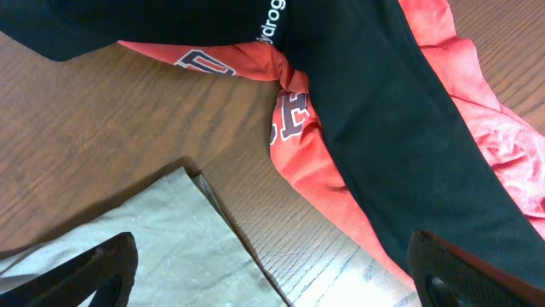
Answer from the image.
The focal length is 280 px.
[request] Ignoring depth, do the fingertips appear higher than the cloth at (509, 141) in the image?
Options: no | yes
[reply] no
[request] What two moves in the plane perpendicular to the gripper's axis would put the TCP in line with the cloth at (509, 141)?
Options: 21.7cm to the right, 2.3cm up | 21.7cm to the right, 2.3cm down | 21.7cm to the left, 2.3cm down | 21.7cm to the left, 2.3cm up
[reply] 21.7cm to the right, 2.3cm down
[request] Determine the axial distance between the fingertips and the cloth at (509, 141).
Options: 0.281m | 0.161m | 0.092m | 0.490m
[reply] 0.161m
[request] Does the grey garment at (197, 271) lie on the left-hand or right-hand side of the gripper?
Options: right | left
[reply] left
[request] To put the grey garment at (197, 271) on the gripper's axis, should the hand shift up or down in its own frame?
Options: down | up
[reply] down
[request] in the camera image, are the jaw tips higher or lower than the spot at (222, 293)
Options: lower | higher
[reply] higher
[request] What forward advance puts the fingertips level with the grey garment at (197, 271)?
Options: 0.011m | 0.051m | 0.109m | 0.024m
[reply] 0.109m
